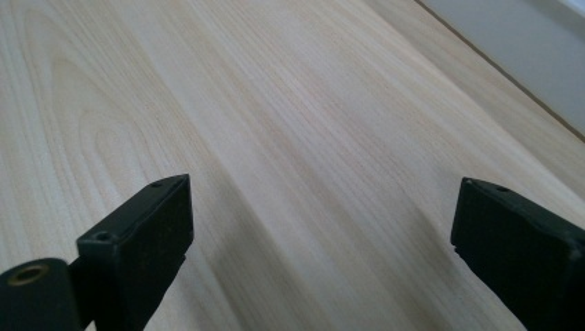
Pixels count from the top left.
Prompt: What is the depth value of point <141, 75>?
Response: 5.6 inches, roughly.

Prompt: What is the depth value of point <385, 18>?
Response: 5.7 inches, roughly.

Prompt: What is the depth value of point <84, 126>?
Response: 5.2 inches, roughly.

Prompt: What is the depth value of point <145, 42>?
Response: 5.9 inches, roughly.

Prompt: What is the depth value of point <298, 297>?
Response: 4.0 inches, roughly.

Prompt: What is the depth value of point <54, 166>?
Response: 5.0 inches, roughly.

